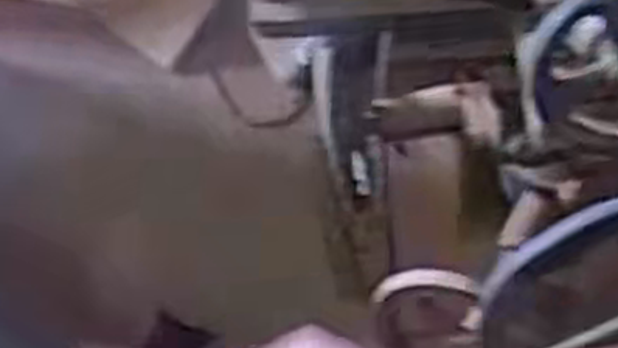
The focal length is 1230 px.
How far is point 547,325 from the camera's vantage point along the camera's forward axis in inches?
35.94

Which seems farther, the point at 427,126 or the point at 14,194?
the point at 14,194

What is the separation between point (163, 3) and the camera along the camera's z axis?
1957 mm

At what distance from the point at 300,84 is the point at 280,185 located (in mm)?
171

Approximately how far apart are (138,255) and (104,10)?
44.6 centimetres

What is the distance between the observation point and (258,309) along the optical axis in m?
1.730

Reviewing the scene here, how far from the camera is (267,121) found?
74.92 inches

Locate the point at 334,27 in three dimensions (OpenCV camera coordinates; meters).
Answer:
(0.022, -0.125, 1.045)

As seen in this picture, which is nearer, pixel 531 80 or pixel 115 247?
pixel 531 80

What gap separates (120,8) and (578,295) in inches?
48.48

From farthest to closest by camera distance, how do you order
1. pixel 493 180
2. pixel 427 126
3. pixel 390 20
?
pixel 493 180 → pixel 427 126 → pixel 390 20

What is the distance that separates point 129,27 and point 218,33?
14.7 cm

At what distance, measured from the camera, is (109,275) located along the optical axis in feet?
5.854

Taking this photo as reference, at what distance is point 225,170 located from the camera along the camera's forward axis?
1860 millimetres

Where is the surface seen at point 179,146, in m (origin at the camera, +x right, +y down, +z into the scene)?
(-0.194, -0.041, 1.830)

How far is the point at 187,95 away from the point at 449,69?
997 mm

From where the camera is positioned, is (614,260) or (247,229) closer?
(614,260)

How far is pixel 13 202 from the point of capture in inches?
68.54

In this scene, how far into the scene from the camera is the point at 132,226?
71.30 inches

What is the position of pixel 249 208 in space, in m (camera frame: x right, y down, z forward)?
(-0.091, 0.053, 1.876)

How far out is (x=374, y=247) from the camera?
1738 millimetres

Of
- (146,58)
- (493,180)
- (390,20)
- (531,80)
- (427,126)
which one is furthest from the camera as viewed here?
(146,58)

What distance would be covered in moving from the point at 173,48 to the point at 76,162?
1.055 feet
